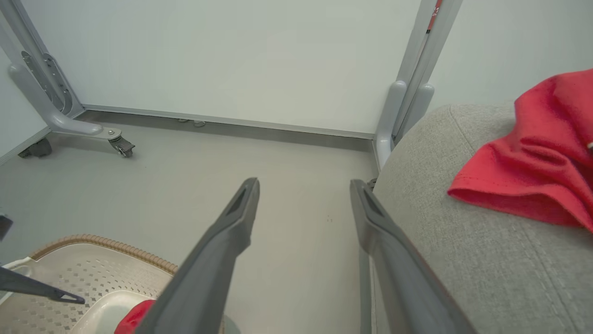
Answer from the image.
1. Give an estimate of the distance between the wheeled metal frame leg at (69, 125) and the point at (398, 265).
From the wheeled metal frame leg at (69, 125) to the point at (398, 265) it is 85.4 cm.
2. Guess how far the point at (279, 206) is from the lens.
Seen from the camera, the point at (279, 206) lies at a depth of 54.6 cm.
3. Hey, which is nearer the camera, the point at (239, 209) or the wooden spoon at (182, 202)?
No wooden spoon in view, so I can't say.
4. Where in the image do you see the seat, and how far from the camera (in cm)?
(463, 255), 16.2 cm
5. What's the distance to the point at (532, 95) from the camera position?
Measured from the camera, the point at (532, 95) is 17.5 cm away.
